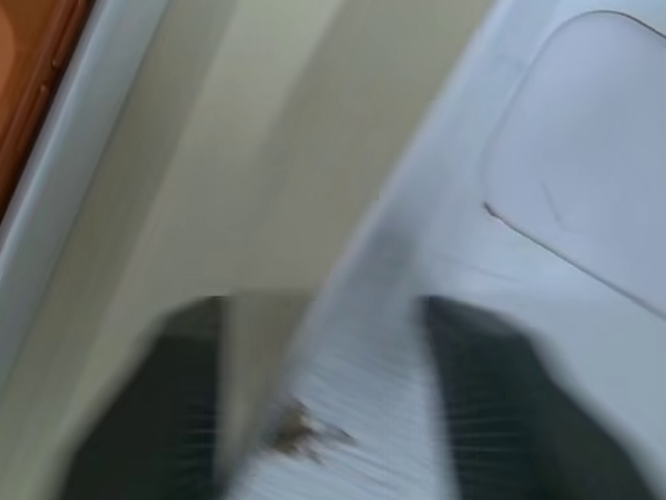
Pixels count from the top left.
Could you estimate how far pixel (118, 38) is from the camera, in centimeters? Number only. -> 10.3
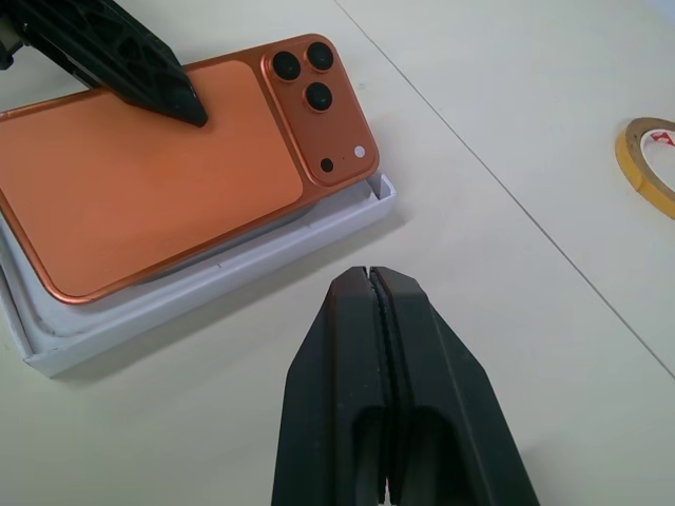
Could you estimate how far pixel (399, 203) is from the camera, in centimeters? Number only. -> 24.7
